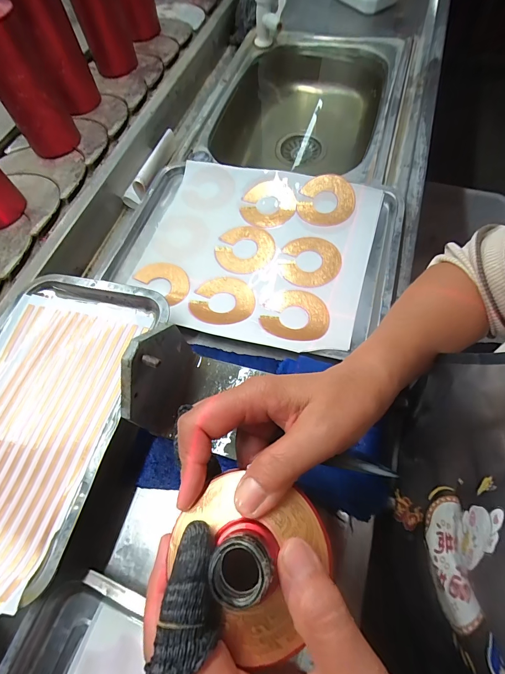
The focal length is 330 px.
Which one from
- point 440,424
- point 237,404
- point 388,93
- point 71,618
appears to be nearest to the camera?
point 237,404

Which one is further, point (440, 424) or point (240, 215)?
point (240, 215)

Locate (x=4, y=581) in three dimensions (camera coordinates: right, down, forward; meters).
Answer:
(-0.198, 0.194, 0.266)

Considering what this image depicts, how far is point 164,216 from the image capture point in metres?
0.52

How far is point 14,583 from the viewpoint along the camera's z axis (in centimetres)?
26.5

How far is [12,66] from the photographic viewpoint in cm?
46.3

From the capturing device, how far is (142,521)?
338 mm

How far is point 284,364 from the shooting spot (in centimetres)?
35.3

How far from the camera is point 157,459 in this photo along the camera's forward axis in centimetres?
35.9

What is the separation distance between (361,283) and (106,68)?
70.4 cm

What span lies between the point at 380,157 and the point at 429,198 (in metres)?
0.59

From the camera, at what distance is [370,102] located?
0.67 metres

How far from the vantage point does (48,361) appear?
14.59 inches

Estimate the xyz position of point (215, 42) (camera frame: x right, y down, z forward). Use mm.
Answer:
(-80, -632, 720)

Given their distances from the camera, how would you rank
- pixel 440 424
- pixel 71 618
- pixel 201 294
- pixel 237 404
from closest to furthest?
pixel 237 404
pixel 440 424
pixel 71 618
pixel 201 294

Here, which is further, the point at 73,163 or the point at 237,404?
the point at 73,163

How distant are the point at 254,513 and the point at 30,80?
63.9 centimetres

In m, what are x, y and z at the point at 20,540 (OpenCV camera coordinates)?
(-0.198, 0.173, 0.286)

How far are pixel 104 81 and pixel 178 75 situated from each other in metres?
0.16

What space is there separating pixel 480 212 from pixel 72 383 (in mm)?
1248

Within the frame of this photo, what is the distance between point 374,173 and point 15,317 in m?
0.54

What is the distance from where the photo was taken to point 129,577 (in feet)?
1.04

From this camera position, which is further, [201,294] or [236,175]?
[236,175]
